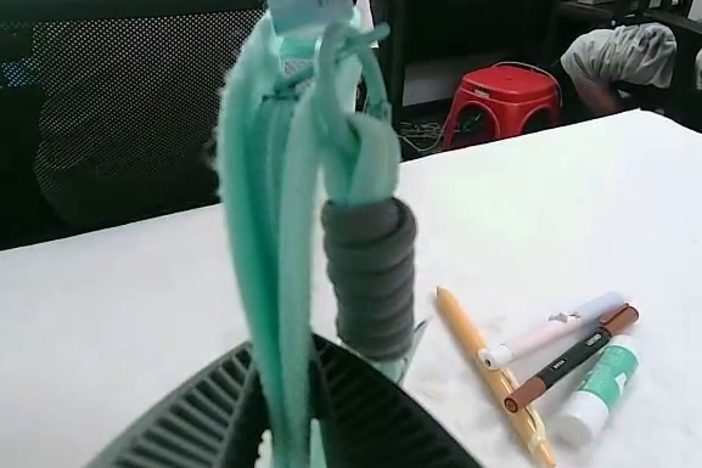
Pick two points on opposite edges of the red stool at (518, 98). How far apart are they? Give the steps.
Real size ≈ 36.6 cm
Endpoints: (450, 111), (559, 91)
Size in the image = sqrt((559 - 450)^2 + (111 - 91)^2) = 111 px
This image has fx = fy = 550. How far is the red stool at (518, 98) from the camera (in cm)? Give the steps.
Distance = focal length * real size / size in the image = 550 * 36.6 / 111 = 181.4 cm
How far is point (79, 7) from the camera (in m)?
0.460
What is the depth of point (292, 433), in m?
0.116
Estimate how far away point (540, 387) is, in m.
0.294
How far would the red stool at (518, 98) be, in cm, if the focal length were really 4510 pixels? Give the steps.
Distance = focal length * real size / size in the image = 4510 * 36.6 / 111 = 1487.1 cm
